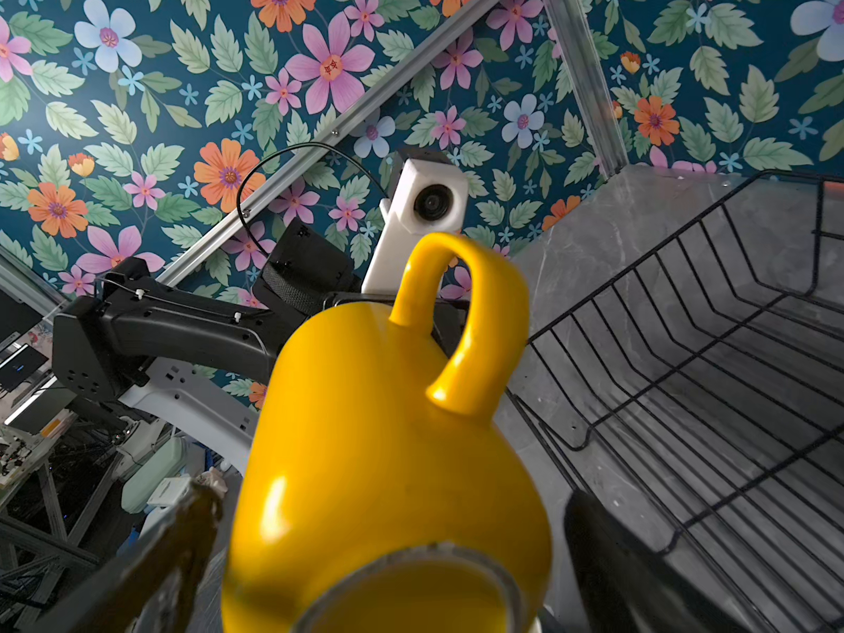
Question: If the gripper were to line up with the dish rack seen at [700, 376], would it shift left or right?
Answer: right

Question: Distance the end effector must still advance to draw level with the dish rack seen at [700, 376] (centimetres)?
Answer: 23.7

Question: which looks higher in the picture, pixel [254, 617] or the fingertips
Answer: the fingertips

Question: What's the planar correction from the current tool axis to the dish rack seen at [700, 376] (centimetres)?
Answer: right by 33.5, down by 14.4

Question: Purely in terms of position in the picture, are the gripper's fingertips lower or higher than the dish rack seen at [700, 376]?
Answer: lower

